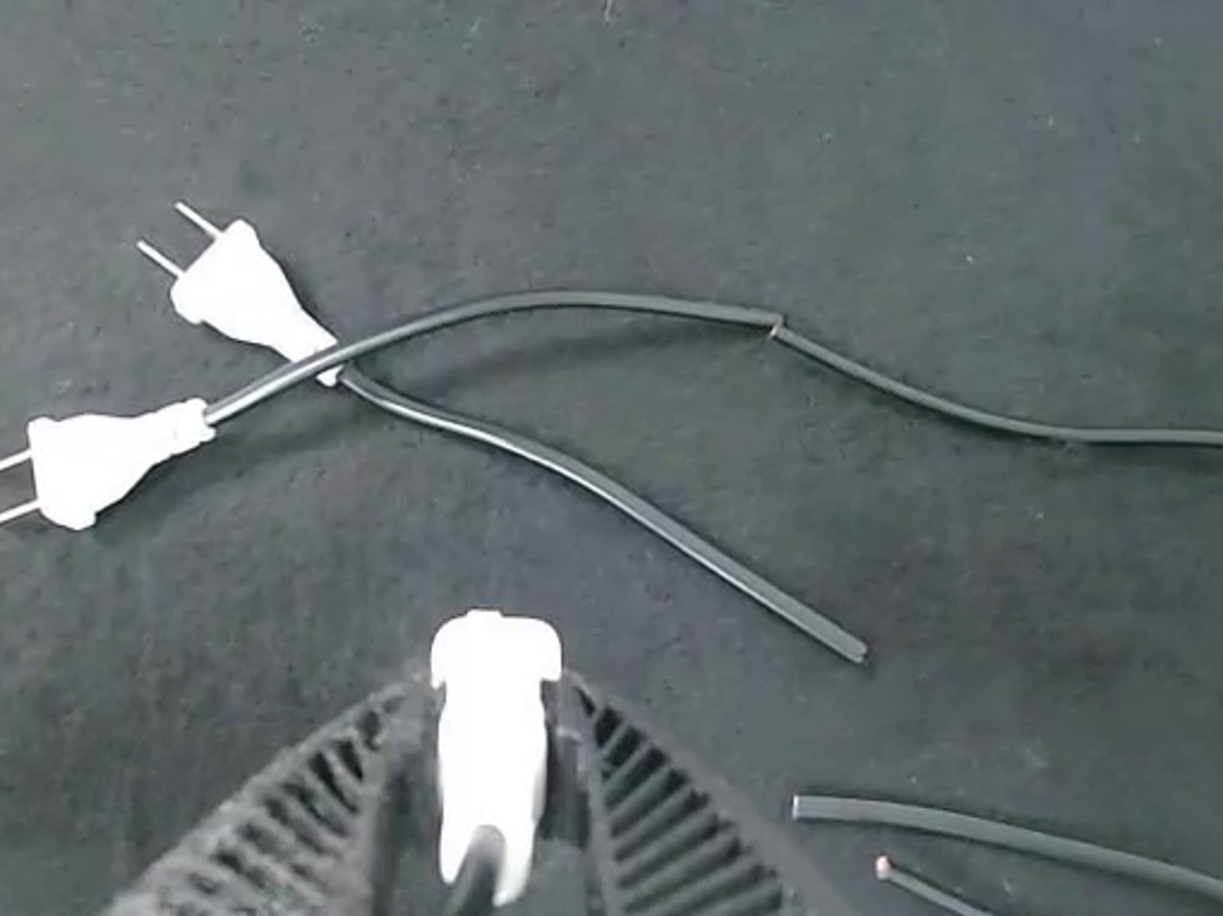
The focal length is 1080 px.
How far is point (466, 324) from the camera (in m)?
0.243
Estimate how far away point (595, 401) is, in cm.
23.7
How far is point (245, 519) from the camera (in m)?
0.238
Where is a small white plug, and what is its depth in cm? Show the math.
Location: (236, 288)
Edges: (190, 322), (275, 259)
Apparent size = √((275 - 190)² + (322 - 259)²) = 106 px
True size ≈ 2.4 cm
Distance = focal length × true size / apparent size = 1080 × 2.4 / 106 = 24.5 cm
